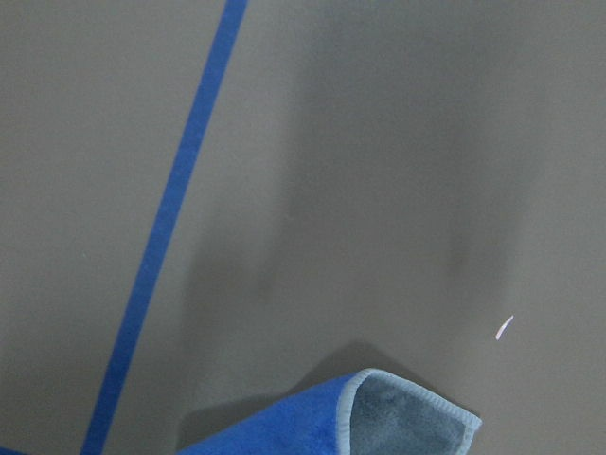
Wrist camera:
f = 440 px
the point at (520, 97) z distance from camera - 231 mm.
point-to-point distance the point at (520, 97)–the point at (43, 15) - 245 mm.
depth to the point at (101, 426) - 221 mm.
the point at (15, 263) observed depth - 216 mm.
